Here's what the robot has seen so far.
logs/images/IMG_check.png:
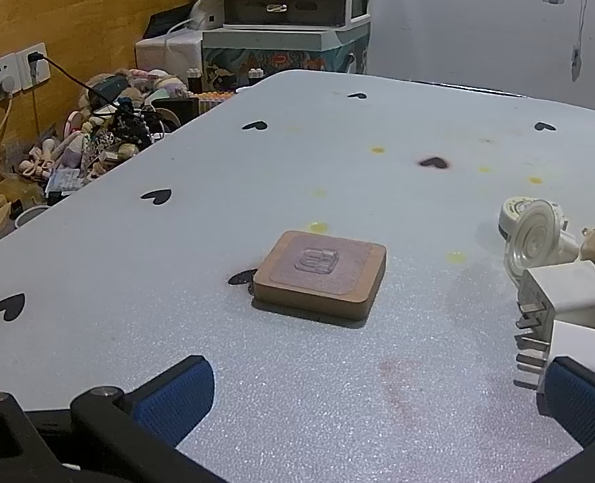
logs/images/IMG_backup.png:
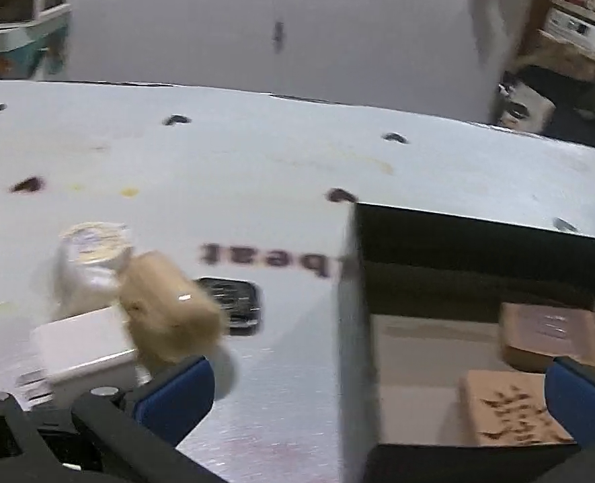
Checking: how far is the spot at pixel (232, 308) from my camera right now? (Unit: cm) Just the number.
30.2

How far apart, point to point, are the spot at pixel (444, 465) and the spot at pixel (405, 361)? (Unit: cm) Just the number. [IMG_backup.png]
12.0

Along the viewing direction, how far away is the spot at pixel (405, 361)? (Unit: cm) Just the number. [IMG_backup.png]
29.2

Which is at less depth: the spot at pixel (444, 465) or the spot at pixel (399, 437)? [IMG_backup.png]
spot at pixel (444, 465)

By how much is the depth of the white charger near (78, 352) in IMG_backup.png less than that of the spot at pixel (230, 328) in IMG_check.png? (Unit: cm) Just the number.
6.4

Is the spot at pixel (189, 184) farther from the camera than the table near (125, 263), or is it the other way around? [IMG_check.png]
spot at pixel (189, 184)

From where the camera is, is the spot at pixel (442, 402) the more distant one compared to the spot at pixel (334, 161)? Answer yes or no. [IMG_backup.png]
no

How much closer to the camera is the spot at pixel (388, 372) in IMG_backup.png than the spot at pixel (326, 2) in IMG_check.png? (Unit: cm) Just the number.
77.2

